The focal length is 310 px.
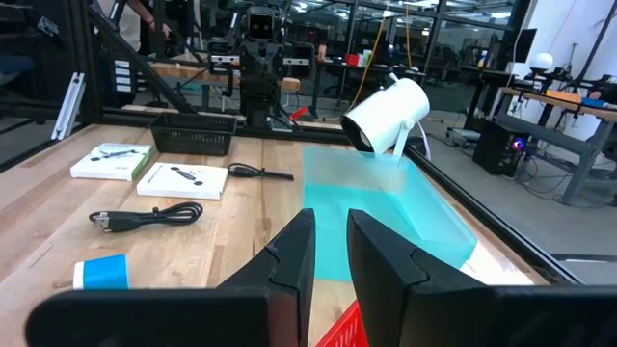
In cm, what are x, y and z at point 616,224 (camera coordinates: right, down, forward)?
(256.6, 43.4, 258.1)

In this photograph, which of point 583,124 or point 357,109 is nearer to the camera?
point 357,109

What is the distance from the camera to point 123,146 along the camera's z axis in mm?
548

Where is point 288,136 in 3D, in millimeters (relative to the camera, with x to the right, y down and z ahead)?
(-44, -85, 754)

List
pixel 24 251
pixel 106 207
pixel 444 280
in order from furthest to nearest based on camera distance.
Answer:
1. pixel 106 207
2. pixel 24 251
3. pixel 444 280

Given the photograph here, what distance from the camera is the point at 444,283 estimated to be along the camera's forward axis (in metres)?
0.06

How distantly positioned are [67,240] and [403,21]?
4.15 metres

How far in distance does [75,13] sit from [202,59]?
1.52 metres

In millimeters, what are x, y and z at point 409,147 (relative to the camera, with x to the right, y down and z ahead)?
(247, -58, 758)

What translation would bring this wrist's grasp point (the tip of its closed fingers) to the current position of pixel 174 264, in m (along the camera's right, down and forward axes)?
(-0.149, 0.079, 0.220)

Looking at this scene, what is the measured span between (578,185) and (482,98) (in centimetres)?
132.0

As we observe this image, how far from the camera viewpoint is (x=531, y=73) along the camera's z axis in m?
3.01

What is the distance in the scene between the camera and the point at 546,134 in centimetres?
279.7

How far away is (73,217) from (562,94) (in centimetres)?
340.4

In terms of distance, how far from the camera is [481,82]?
347.2 cm

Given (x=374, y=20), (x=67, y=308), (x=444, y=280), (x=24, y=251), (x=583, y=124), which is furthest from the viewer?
(x=374, y=20)

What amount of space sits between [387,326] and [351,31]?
4.10 meters

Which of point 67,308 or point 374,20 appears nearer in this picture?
point 67,308

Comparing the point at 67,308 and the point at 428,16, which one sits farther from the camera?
the point at 428,16

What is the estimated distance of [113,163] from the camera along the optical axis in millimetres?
489

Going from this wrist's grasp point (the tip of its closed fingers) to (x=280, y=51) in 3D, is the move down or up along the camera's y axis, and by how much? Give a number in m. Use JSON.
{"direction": "up", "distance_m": 0.228}

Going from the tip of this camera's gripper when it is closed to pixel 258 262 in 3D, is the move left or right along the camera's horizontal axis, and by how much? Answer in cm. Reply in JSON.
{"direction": "left", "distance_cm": 2.1}

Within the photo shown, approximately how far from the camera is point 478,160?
3.25 m

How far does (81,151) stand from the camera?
54.5 cm

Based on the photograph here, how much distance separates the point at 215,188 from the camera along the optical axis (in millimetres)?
463

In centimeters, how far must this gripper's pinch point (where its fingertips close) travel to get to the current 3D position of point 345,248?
21.7

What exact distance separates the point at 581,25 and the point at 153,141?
487.2 centimetres
